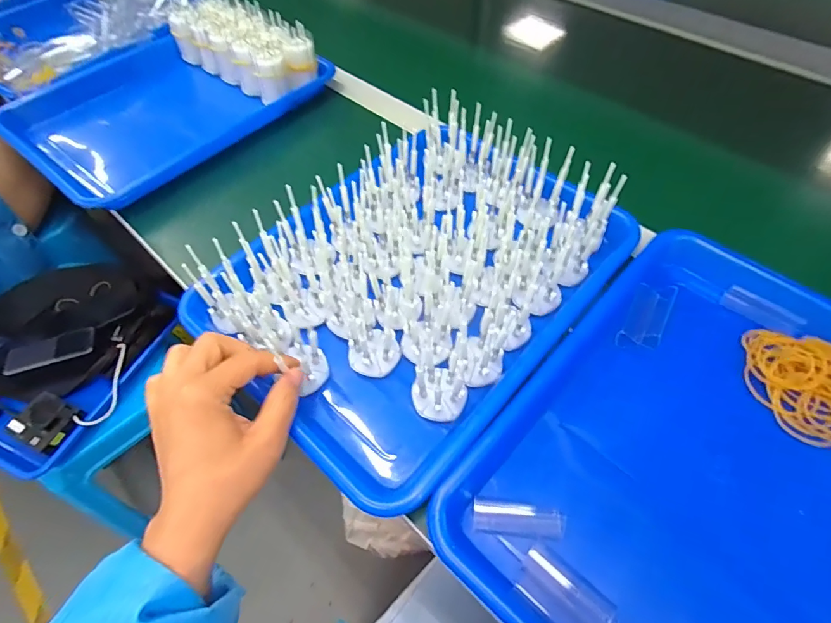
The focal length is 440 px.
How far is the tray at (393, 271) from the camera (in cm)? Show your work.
Edge pixels: (615, 166), (317, 467)
Actual span ≈ 34.3 cm
Span in pixels = sqrt((615 - 317)^2 + (467 - 166)^2) = 424 px
Depth = focal length * actual span / span in pixels = 440 * 34.3 / 424 = 35.6 cm
